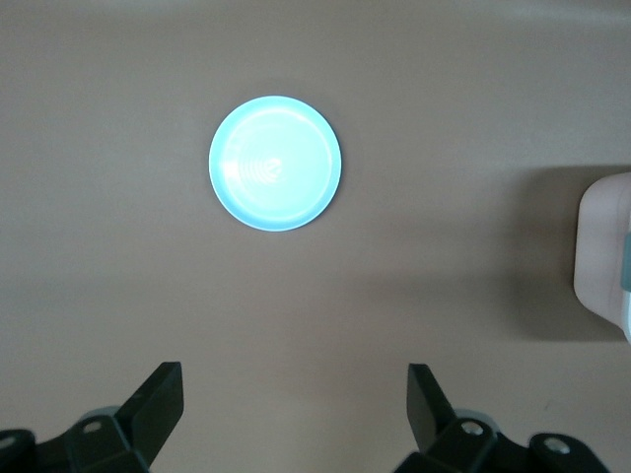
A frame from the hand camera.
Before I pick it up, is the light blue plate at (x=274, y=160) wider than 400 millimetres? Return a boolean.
false
